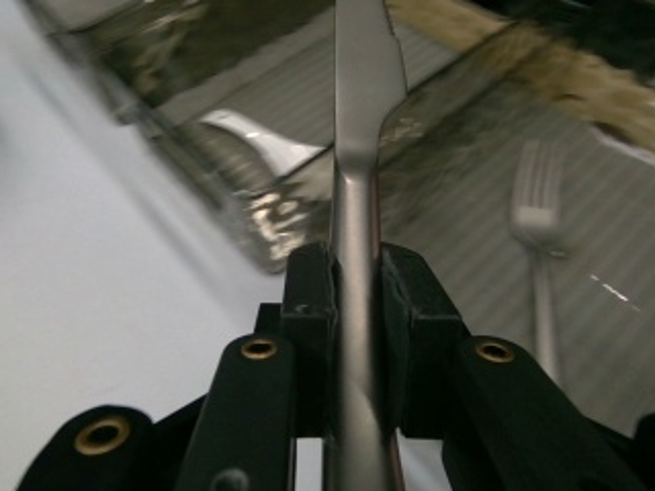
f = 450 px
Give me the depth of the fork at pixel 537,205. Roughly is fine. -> Approx. 11 in.
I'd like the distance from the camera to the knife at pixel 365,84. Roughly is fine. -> Approx. 6 in.
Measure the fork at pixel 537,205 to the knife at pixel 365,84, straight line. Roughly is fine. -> Approx. 7 in.
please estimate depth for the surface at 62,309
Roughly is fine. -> Approx. 10 in.
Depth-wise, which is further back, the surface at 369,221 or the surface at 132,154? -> The surface at 132,154.
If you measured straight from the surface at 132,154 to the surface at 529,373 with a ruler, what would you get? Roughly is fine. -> Approx. 12 in.
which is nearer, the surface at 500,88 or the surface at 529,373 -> The surface at 529,373.
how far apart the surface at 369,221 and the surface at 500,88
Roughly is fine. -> Approx. 8 in.
